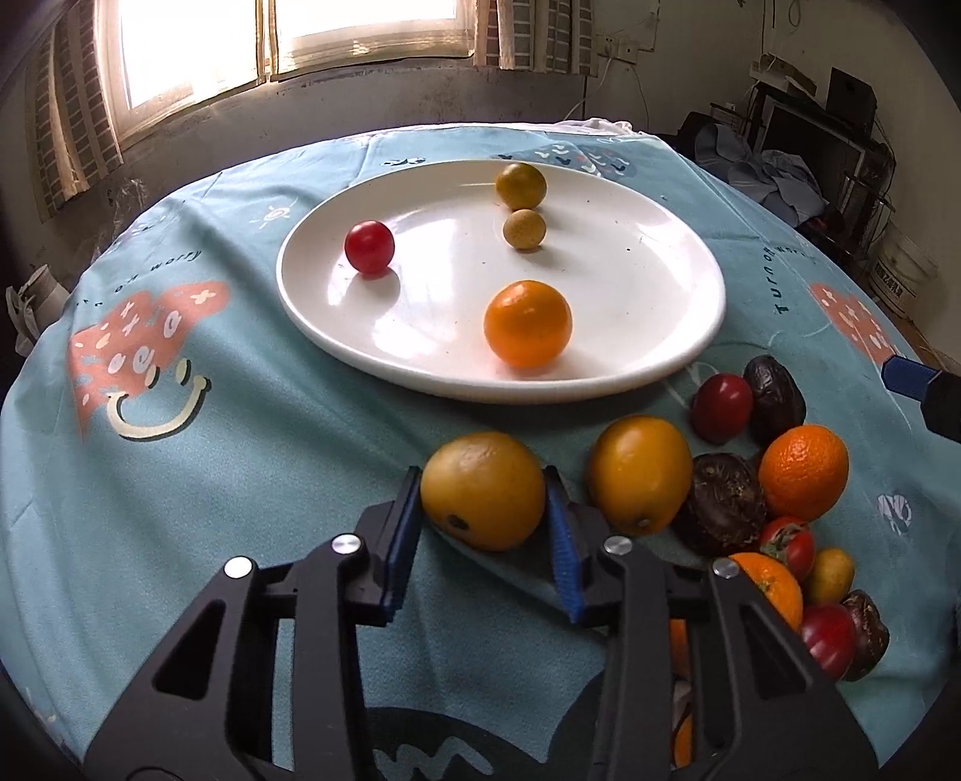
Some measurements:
> Is the orange fruit located at column 528, row 324 too wide for a parallel gripper with a 7.1 cm stroke? Return a boolean.
false
> which direction in depth does the orange fruit located at column 528, row 324 travel to get to the white plate located at column 642, row 286: farther from the camera or closer to it?
farther
> To get the white plate located at column 642, row 286 to the horizontal middle of the wrist-camera image, which way does it need to be moved sideways?
left
> Tell me whether the tomato located at column 368, row 245 is left or right of the white plate located at column 642, row 286 in the image.
left
> In relation to the tomato located at column 368, row 245, is the orange fruit located at column 528, row 324 right or left in the image?
right
